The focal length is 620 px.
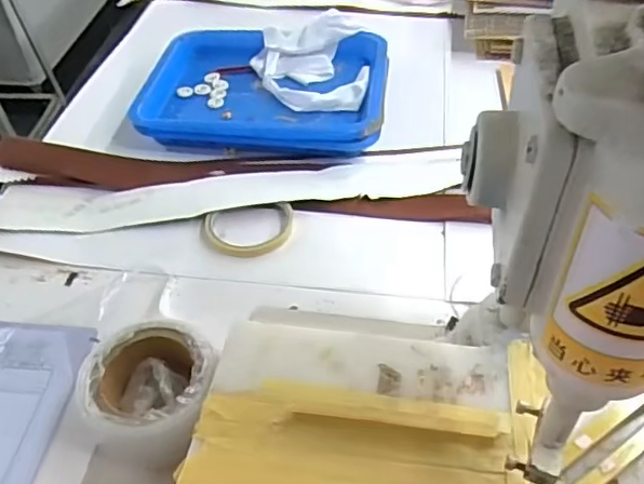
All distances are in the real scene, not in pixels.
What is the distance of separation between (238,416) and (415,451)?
0.12 meters

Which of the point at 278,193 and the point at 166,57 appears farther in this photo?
the point at 166,57

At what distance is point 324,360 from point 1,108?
4.735 feet

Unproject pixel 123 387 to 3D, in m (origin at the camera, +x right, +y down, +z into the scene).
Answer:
(-0.155, 0.114, 0.487)

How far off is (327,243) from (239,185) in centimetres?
12.0

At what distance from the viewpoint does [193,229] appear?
0.62 m

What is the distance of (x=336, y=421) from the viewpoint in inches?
15.98

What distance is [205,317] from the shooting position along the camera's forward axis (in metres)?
0.54

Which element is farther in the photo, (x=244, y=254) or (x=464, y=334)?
(x=244, y=254)

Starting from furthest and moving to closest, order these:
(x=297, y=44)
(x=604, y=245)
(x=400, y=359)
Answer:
(x=297, y=44)
(x=400, y=359)
(x=604, y=245)

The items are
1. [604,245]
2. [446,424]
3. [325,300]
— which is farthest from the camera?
[325,300]

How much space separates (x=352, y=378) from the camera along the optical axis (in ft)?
1.41

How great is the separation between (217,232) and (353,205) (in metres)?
0.14

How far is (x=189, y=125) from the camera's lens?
2.327 feet

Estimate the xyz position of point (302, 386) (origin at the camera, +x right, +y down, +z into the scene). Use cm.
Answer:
(-1.4, 9.9, 42.6)

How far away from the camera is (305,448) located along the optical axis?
395mm

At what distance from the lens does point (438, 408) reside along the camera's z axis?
0.41m

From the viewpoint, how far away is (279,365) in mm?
439

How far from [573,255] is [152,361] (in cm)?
34.6

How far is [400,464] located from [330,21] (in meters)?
0.57

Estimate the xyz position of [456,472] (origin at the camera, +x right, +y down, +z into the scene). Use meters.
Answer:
(0.083, 0.142, 0.382)

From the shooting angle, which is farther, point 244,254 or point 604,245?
point 244,254

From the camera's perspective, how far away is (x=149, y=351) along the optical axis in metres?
0.49
